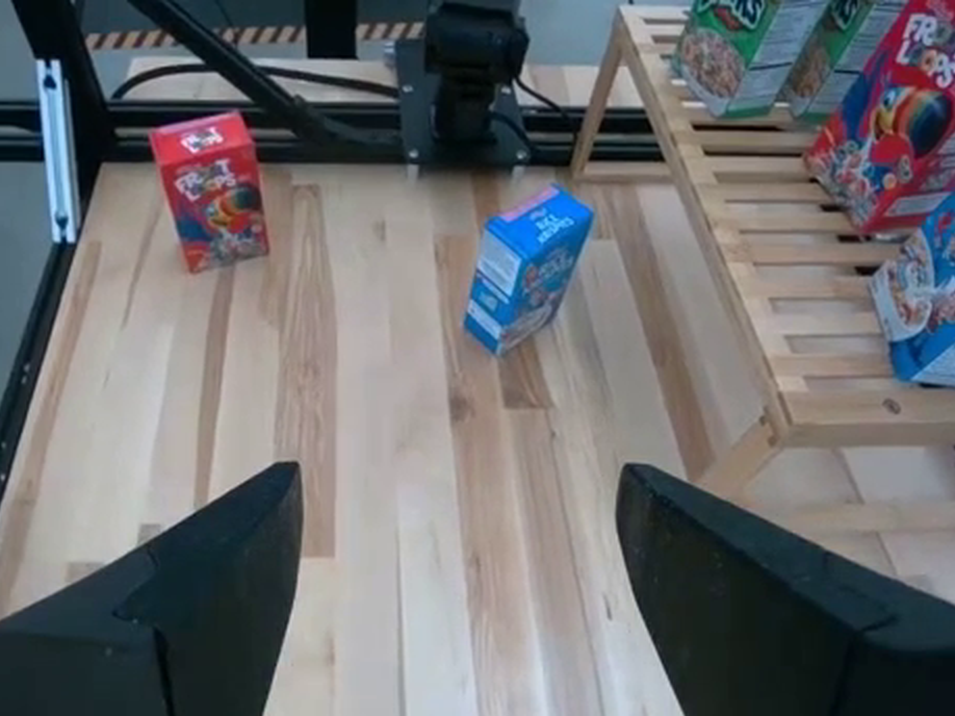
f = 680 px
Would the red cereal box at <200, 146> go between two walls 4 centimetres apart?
No

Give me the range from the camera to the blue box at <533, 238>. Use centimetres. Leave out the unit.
47.2

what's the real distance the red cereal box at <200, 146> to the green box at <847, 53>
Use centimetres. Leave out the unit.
45.1

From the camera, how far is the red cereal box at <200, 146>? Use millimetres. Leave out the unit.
511

